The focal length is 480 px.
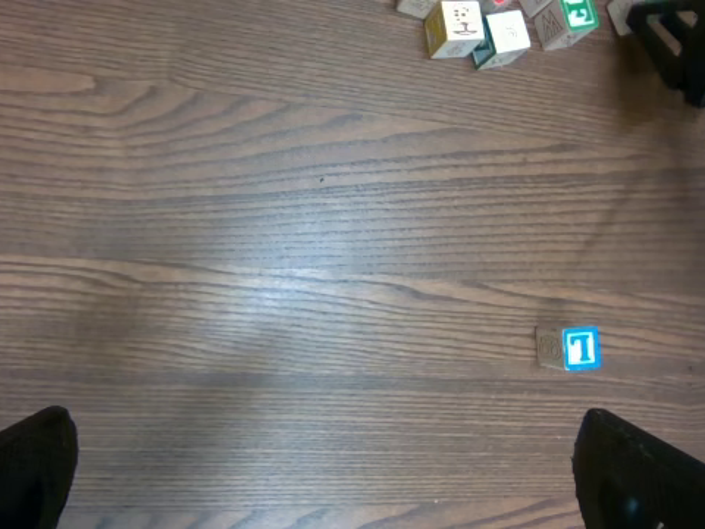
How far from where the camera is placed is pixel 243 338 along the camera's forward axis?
0.320 metres

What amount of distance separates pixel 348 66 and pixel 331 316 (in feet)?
0.610

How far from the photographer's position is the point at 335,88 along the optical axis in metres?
0.352

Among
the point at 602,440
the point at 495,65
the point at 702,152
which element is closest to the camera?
the point at 602,440

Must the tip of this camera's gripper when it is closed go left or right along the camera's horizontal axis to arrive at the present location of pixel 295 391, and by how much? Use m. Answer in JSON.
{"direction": "left", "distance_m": 0.031}

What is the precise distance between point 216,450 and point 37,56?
0.285 meters

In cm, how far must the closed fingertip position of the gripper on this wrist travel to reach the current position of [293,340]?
23.8

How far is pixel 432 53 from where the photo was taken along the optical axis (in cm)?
37.1

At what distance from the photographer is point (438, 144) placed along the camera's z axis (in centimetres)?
37.2

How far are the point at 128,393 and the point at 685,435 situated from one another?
44.5cm

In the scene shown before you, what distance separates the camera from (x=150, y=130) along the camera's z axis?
31.2 cm

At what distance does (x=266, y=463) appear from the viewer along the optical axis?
31.9 centimetres

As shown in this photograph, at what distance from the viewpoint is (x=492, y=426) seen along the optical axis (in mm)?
369

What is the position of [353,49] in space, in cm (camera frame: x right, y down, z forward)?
(0.0, -16.2, 35.9)

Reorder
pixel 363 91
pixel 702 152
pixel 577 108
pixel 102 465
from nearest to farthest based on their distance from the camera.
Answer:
1. pixel 102 465
2. pixel 363 91
3. pixel 577 108
4. pixel 702 152

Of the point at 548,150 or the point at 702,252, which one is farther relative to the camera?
the point at 702,252

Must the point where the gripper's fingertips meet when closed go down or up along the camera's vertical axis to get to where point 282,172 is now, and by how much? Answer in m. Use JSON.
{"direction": "up", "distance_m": 0.099}

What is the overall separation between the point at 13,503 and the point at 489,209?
1.178 feet

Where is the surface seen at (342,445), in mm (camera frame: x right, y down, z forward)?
(-7, 127, 335)

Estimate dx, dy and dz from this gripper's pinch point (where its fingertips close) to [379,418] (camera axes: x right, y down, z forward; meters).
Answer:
(0.027, 0.076, 0.249)

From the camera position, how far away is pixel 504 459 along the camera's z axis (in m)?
0.370

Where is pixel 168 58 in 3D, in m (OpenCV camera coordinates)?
(-0.127, -0.142, 0.319)

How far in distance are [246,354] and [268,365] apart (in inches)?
0.66

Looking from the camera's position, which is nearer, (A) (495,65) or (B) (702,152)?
(A) (495,65)

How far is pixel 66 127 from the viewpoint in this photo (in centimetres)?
29.7

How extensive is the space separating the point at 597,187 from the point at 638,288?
0.092m
